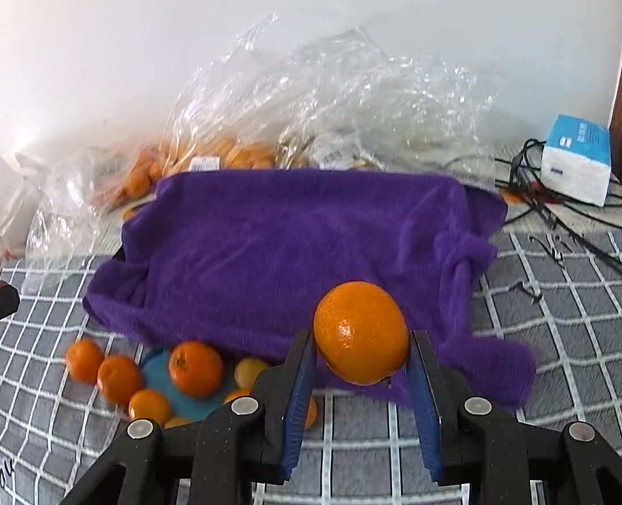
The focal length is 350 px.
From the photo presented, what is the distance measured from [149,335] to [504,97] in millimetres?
516

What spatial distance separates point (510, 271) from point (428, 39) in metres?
0.319

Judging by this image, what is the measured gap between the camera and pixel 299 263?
0.312 m

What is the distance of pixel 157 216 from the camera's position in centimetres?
36.9

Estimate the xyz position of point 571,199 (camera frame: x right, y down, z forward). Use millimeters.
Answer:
(301, -64, 324)

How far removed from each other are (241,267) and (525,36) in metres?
0.463

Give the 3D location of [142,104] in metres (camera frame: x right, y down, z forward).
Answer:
(-0.280, -0.234, 0.486)

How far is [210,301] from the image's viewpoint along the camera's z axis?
0.295 metres

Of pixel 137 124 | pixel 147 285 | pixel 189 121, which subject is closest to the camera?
pixel 147 285

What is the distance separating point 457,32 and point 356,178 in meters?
0.255

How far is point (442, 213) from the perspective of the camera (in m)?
0.305

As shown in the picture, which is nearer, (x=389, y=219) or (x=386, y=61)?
(x=389, y=219)

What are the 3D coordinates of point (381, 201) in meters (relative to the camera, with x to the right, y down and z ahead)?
(0.069, -0.051, 0.343)

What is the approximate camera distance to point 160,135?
1.701 feet

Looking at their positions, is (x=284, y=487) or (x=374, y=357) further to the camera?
(x=284, y=487)

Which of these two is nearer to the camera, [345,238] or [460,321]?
[460,321]

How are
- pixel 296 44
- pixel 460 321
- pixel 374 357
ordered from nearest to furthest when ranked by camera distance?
pixel 374 357 → pixel 460 321 → pixel 296 44

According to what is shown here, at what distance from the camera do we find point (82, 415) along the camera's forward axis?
0.755 feet

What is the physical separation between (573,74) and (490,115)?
156mm

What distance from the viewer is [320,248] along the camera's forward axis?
0.321 m

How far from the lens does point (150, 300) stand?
307mm

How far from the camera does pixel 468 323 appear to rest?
0.208m

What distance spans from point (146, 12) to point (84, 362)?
18.29 inches
